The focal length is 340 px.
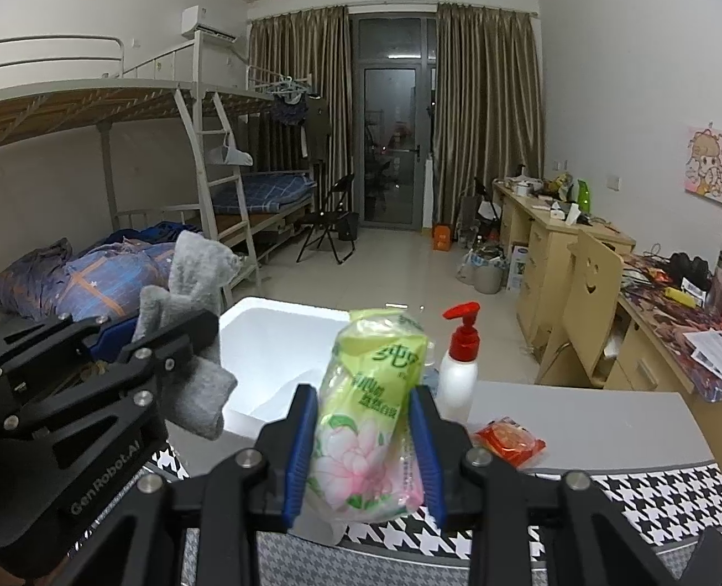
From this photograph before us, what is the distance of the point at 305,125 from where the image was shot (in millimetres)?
3051

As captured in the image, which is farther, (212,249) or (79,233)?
(79,233)

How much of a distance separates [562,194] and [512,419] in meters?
2.52

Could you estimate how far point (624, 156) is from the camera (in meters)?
1.45

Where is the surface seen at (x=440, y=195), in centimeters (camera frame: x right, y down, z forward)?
(85.3, -106.0, 349.4)

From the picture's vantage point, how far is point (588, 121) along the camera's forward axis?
1889 mm

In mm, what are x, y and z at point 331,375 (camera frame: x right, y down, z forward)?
(-11, 30, 123)

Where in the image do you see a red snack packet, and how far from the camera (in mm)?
(509, 442), 347 mm

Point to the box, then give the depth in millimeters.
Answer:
[273, 350], 373 millimeters

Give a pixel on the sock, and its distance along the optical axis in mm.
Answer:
(199,391), 130 mm

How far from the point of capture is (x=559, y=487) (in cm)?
6.3

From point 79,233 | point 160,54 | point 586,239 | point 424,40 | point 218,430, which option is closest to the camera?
point 218,430

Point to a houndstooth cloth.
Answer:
[638,489]

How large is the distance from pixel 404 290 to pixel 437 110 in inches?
82.68

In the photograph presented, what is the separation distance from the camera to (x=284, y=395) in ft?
1.03

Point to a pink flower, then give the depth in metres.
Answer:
(352, 464), 0.099 metres

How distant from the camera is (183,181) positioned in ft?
9.04

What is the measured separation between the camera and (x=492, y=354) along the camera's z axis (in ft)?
5.84

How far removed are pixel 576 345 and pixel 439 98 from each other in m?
3.05

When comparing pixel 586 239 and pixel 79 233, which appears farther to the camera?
pixel 79 233

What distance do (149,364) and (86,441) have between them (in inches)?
1.59

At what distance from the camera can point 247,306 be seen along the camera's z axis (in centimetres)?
36.1
